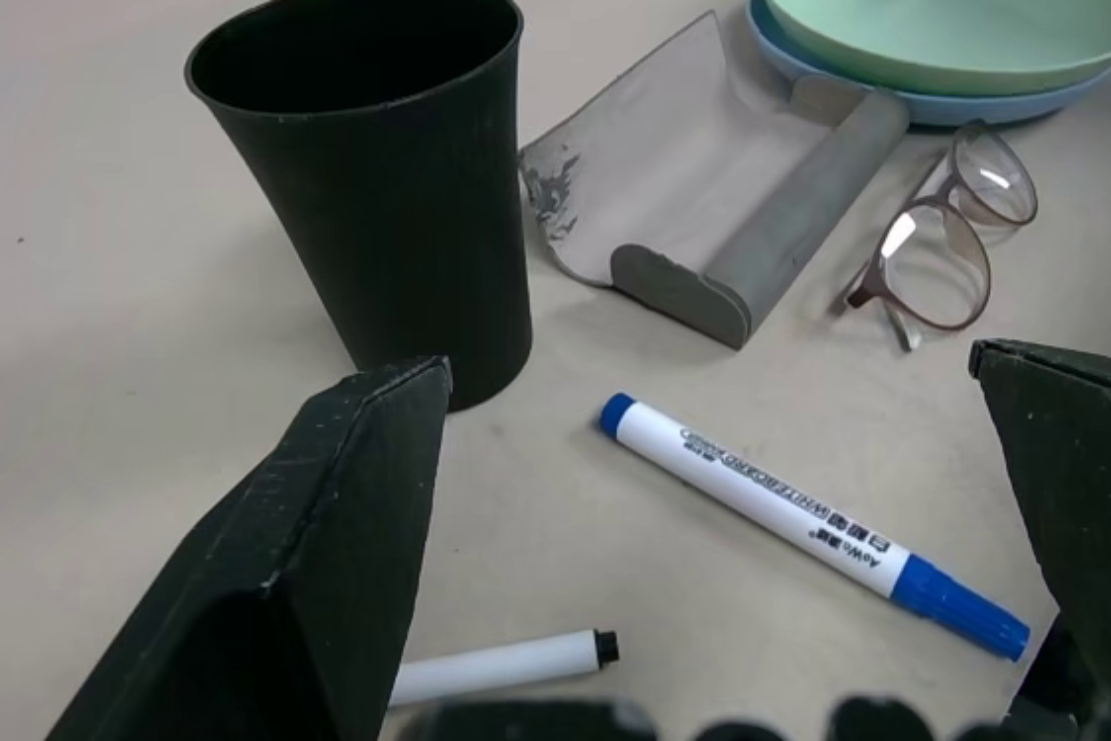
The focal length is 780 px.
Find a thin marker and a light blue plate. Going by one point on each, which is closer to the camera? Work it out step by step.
Thin marker: pixel (819, 530), depth: about 20.1 cm
Light blue plate: pixel (793, 62), depth: about 37.2 cm
Depths: 20.1 < 37.2
Closer: thin marker
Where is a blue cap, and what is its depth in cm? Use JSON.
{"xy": [924, 589], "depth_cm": 19.0}
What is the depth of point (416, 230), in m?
0.195
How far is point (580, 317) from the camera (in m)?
0.274
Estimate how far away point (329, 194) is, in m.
0.180
